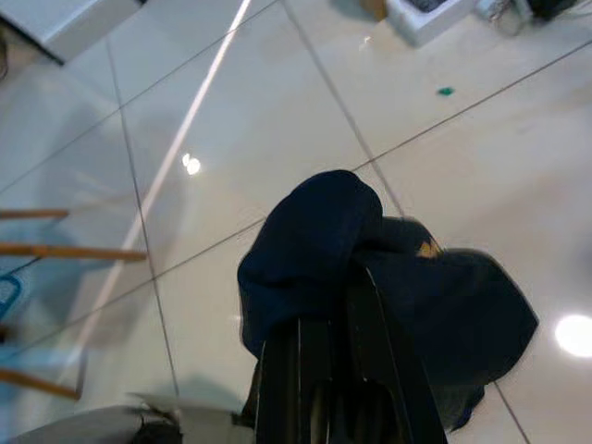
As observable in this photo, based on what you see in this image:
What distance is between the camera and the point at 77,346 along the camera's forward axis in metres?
0.959

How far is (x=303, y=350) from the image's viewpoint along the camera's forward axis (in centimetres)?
7.4

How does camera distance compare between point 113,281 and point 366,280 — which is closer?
point 366,280

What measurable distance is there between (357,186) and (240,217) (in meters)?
0.755

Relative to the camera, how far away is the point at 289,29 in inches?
36.84

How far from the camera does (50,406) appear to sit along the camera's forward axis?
0.959 meters

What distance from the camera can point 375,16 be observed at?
0.860 meters

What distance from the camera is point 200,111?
963 millimetres

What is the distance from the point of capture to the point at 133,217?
99.6 cm

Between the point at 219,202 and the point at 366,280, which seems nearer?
the point at 366,280

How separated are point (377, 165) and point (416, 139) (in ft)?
0.297

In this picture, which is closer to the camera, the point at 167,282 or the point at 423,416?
the point at 423,416

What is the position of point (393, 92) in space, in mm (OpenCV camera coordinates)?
(208, -262, 793)

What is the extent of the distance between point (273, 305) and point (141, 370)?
0.957 m

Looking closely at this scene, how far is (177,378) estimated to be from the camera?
0.850 metres

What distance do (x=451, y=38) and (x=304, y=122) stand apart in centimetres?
35.0

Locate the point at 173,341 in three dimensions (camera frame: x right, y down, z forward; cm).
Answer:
(-28.4, 29.4, 87.5)
